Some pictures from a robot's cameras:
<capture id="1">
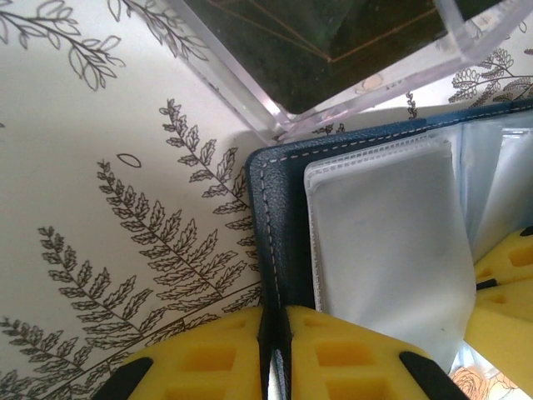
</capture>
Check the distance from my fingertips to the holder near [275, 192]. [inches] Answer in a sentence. Right now, the holder near [275, 192] is 1.5 inches from the gripper tips.
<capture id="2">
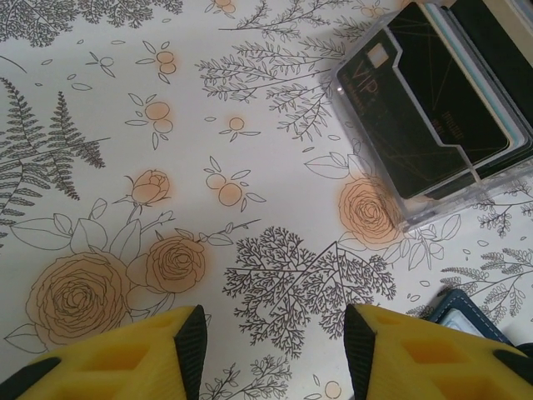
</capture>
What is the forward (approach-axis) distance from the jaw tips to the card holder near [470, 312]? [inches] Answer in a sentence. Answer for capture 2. Looking down the gripper's axis, the fingertips are behind the card holder near [470, 312] by 2.0 inches.
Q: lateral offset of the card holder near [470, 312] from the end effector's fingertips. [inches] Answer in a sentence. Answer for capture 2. The TCP must translate sideways to align with the card holder near [470, 312], by 3.9 inches right.
